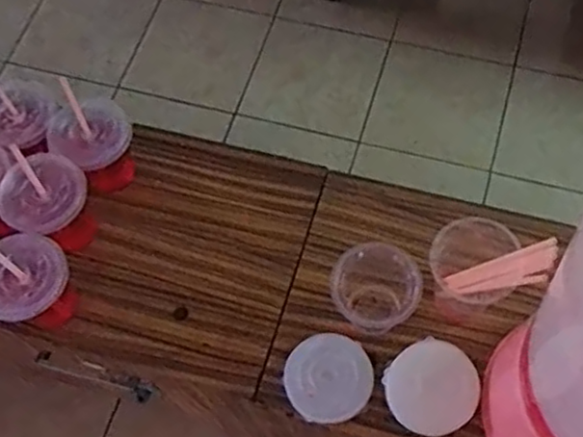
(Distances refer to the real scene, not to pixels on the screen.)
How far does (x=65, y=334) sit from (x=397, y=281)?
0.37 metres

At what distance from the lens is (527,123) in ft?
4.87

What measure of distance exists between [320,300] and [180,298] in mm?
158

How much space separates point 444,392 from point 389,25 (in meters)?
1.15

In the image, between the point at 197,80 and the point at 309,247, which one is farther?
the point at 197,80

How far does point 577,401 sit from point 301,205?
15.88 inches

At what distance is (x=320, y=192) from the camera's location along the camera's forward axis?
2.690 ft

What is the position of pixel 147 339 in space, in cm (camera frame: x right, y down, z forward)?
(-15.9, 13.4, 76.2)

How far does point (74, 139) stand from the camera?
0.78 meters

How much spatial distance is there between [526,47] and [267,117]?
1.997 ft

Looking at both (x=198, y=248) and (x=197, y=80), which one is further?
(x=197, y=80)

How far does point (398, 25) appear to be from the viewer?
1635 millimetres

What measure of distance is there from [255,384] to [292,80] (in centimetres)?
101.3

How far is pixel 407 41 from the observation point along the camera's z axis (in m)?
1.62

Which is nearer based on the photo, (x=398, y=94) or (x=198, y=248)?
(x=198, y=248)

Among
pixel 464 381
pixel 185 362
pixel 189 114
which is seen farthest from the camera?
pixel 189 114

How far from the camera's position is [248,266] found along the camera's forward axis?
0.79 metres

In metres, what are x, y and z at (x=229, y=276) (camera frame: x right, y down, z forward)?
(-0.070, 0.067, 0.786)

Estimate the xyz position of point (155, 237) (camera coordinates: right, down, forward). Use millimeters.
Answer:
(-159, 22, 810)

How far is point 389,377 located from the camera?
0.70 metres

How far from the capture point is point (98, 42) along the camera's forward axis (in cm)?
164.0

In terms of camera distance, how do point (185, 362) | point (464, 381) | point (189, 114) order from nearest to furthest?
point (464, 381), point (185, 362), point (189, 114)

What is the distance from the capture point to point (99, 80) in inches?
63.42
